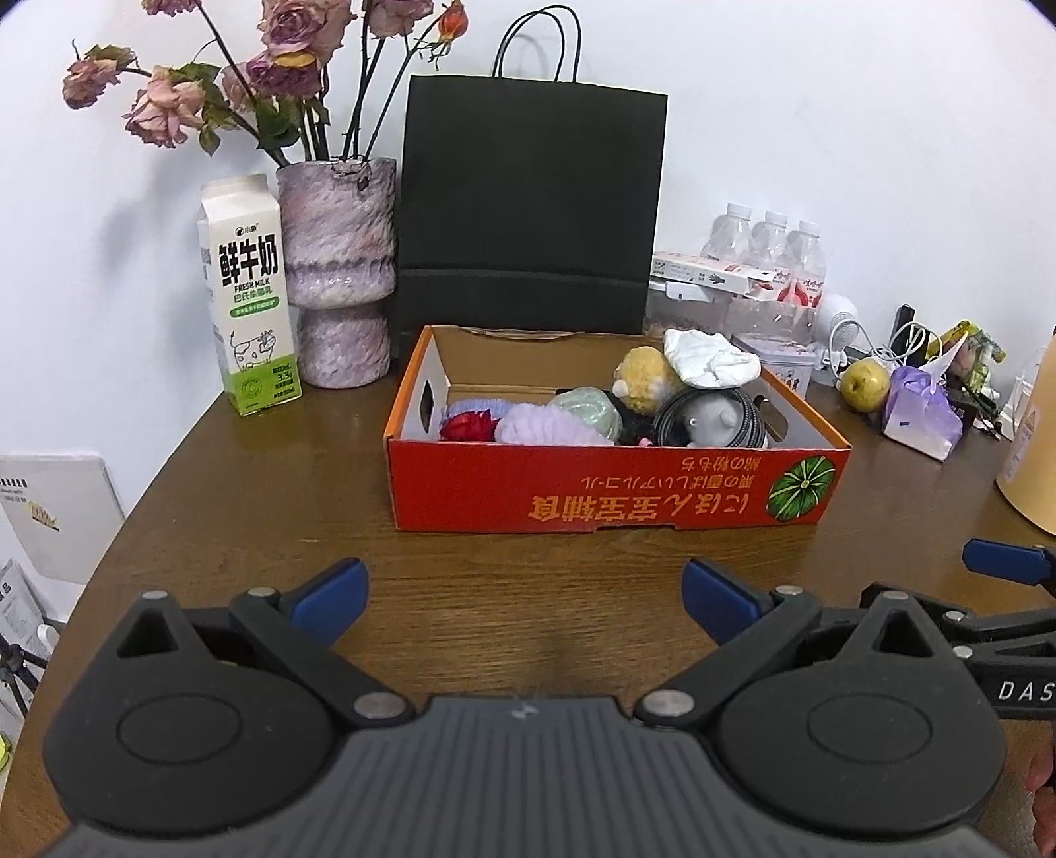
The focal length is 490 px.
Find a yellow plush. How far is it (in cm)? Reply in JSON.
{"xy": [647, 379], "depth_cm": 38.2}
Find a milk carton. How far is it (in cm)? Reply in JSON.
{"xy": [239, 228], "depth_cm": 35.6}
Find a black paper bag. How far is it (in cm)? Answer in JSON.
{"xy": [529, 192], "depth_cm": 42.5}
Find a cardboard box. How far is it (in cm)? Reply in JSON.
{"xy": [445, 487], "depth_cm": 29.1}
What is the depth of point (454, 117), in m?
0.385
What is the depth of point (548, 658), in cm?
23.5
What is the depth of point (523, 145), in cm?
40.3
